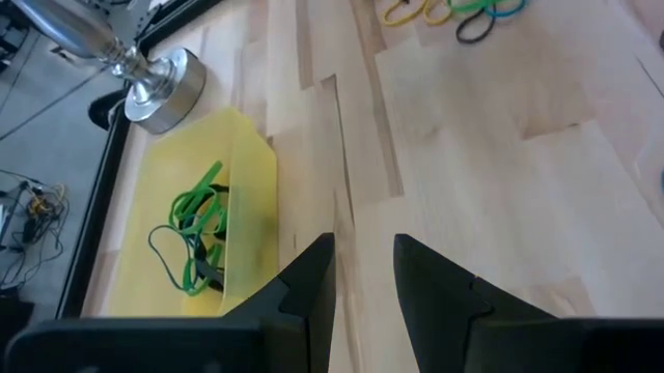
Prompt: How far do I shift left or right to line up with the shallow yellow plastic bin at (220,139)?
Response: Best guess: 12.6 cm to the left.

Prompt: How much farther forward along the gripper's pointing direction is the shallow yellow plastic bin than the fingertips?
Response: Close to 23.7 cm.

